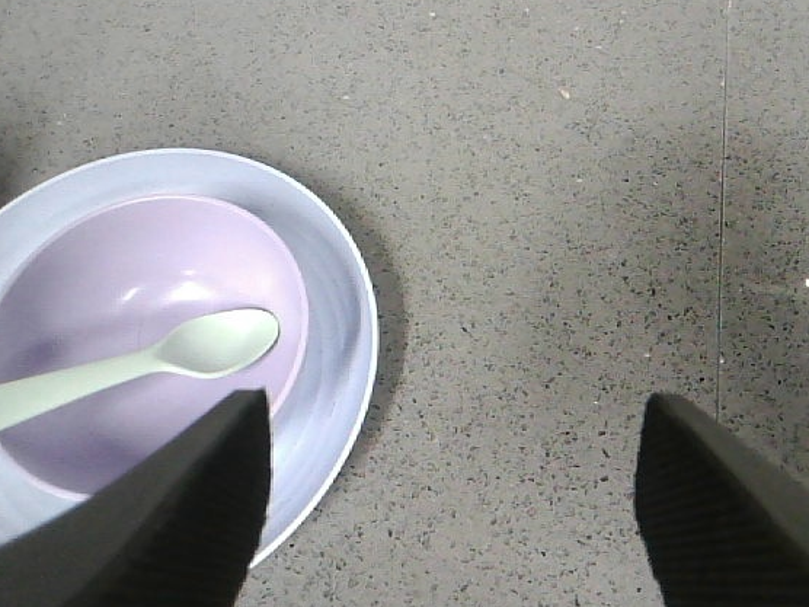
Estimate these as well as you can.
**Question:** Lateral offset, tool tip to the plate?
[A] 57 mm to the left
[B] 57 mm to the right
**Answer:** [A] 57 mm to the left

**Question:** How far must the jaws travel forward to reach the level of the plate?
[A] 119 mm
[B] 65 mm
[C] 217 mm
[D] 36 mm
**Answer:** [C] 217 mm

